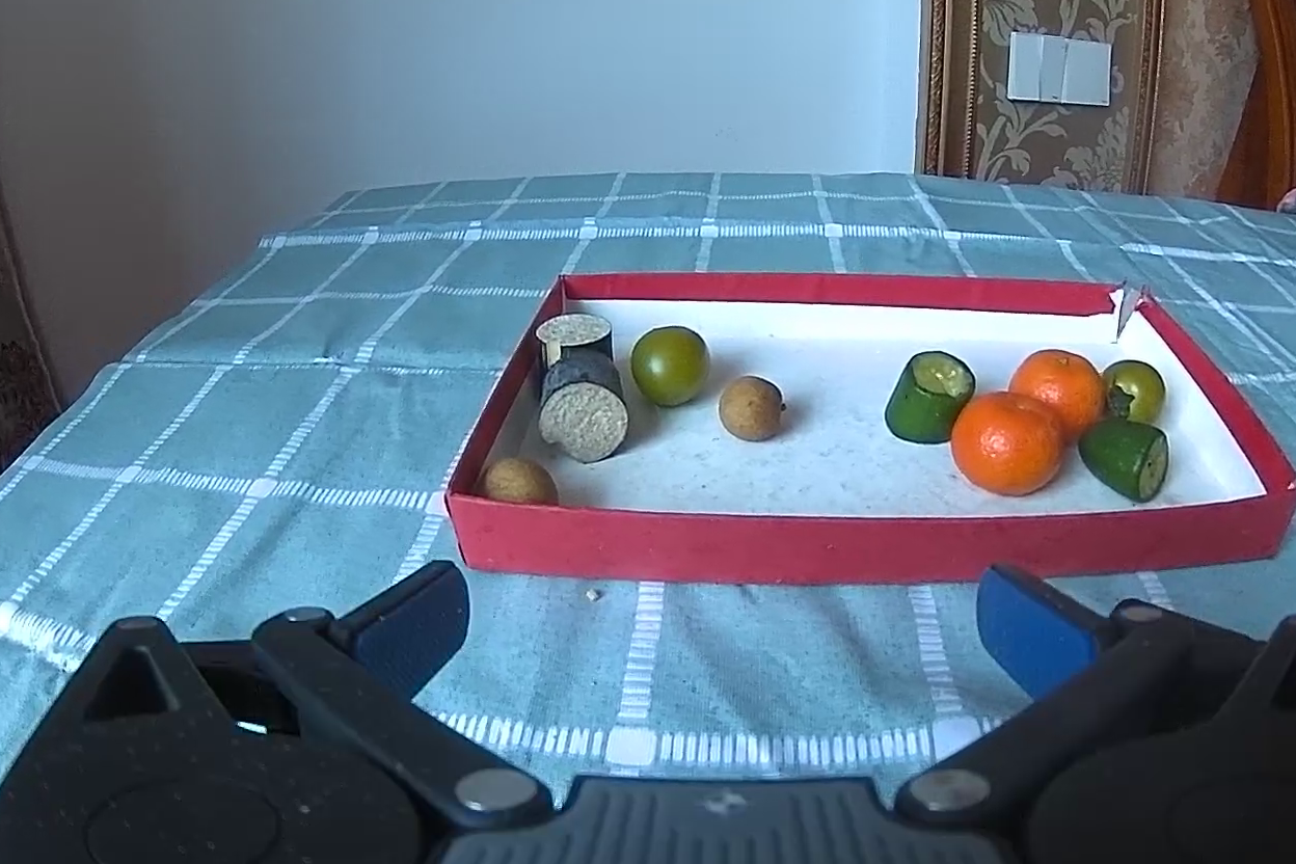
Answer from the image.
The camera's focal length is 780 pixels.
Suppose the green tomato seen at column 1136, row 394 got nudged directly toward the small round brown fruit seen at column 749, row 408. Would it move to the right or left in the image?
left
Suppose I rotate this shot 90° clockwise to make it portrait. Will the green tomato seen at column 1136, row 394 sit lower or higher in the frame than the small round brown fruit seen at column 749, row 408?
lower
